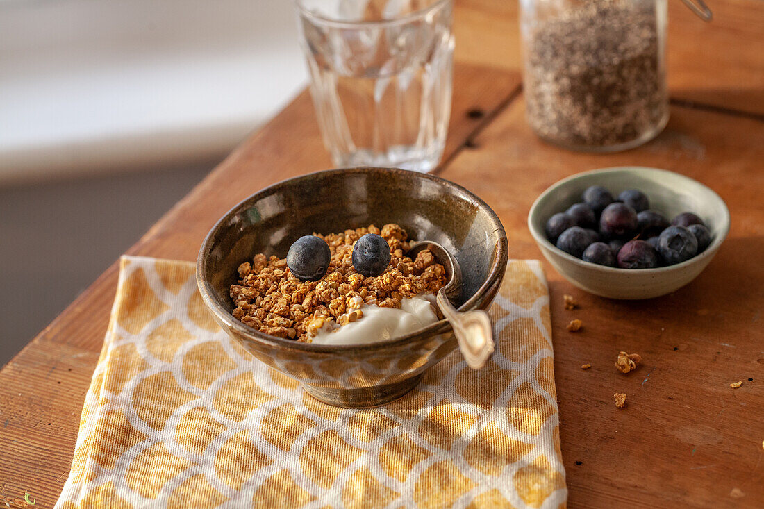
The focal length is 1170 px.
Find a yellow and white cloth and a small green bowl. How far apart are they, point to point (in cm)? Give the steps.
Yellow and white cloth: at (297, 440), depth ≈ 50.9 cm
Small green bowl: at (661, 201), depth ≈ 60.8 cm
Difference across the image ≈ 21.2 cm
Depth difference = 60.8 - 50.9 = 9.9 cm
Distance = √(difference across the image² + depth difference²) = √(21.2² + 9.9²) = 23.4 cm
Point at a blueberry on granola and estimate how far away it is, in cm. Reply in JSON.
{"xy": [308, 258], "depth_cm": 52.6}
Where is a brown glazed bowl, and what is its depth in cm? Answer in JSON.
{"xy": [341, 214], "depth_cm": 57.9}
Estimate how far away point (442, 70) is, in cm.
69.1
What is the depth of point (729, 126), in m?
0.712
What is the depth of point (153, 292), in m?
0.595
